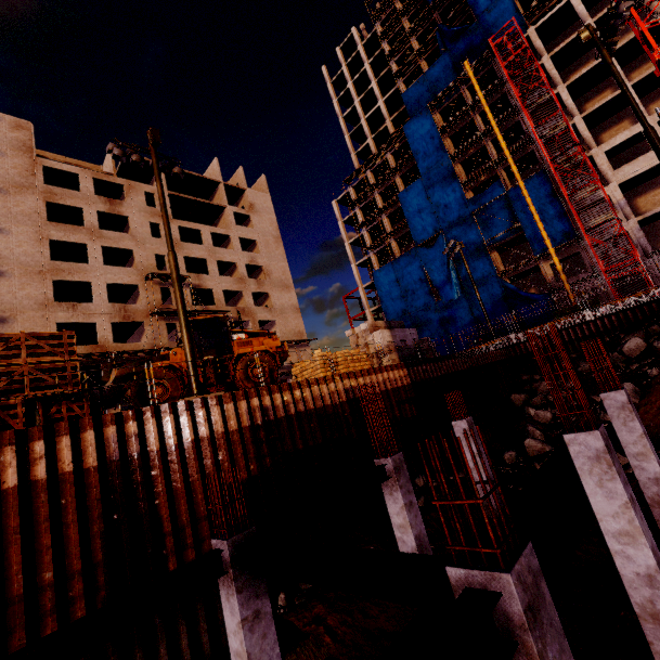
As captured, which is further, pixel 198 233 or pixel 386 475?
pixel 198 233

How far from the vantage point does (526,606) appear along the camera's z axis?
285cm

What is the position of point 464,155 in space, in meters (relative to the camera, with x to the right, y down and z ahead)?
(18.31, -23.77, 46.61)

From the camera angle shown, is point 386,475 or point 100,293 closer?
point 386,475

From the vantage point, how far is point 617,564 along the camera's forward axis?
6279 mm

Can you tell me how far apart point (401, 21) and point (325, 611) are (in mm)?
70667

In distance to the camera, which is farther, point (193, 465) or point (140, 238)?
point (140, 238)

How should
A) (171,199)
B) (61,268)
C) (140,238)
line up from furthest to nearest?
1. (171,199)
2. (140,238)
3. (61,268)

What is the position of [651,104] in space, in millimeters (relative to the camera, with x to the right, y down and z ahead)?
(31726, -22233, 33422)

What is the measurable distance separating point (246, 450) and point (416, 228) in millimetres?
40505

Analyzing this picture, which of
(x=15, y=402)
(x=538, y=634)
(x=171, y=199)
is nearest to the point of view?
(x=538, y=634)

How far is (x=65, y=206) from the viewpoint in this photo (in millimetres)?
34279

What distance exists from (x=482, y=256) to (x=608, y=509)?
37.4m

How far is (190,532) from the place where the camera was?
9807 mm

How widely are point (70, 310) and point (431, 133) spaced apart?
44395 millimetres

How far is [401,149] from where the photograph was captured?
1968 inches

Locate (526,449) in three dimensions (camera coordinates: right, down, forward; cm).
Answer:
(1152, 697, 2024)

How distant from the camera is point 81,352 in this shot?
30175mm

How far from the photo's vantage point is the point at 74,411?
32.6 feet

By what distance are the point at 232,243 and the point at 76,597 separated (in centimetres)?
4207

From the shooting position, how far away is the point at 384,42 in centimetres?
5471

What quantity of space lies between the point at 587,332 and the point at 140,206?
45.5 meters

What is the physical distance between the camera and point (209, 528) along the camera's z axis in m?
10.2
